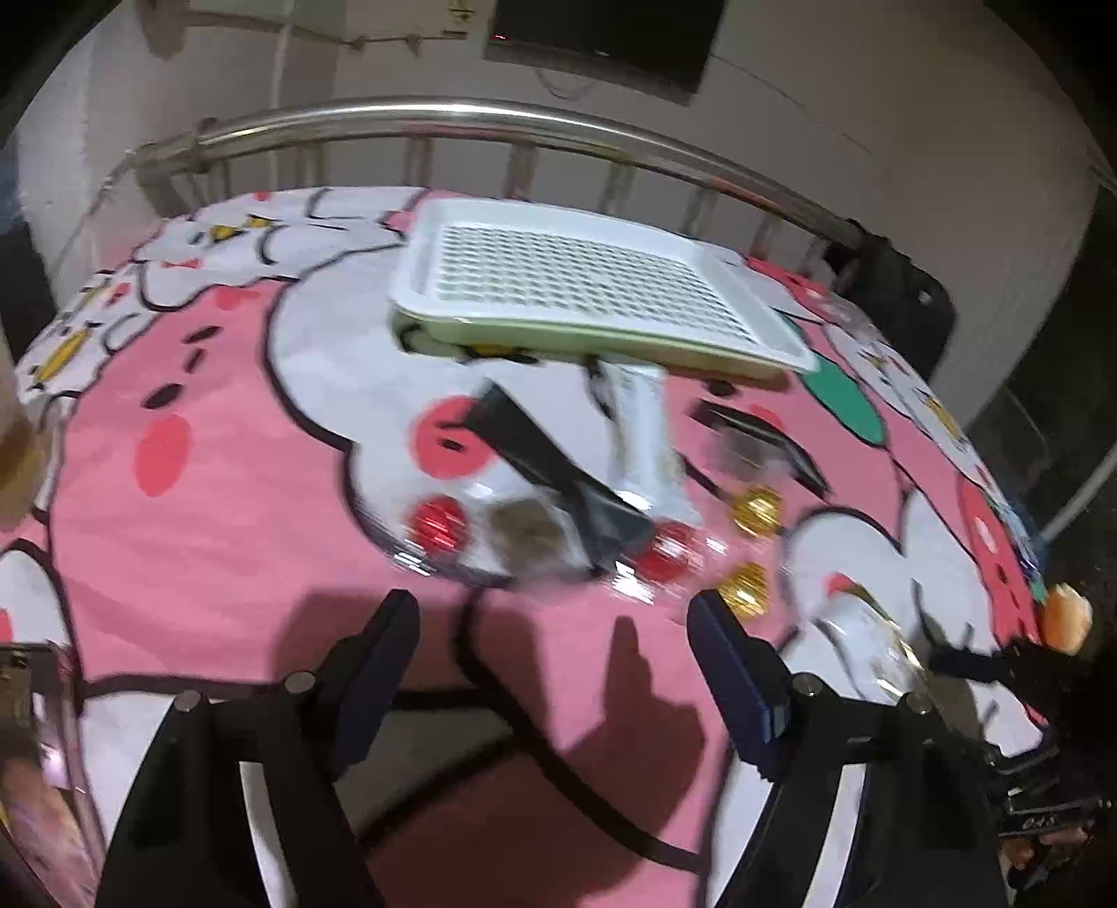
Let me know whether the red glittery candy at pixel (440, 531) exceeds 5 cm in width. Yes or no?
No
Which one is closer up, the steel headboard rail or the red glittery candy at pixel (440, 531)?
The red glittery candy
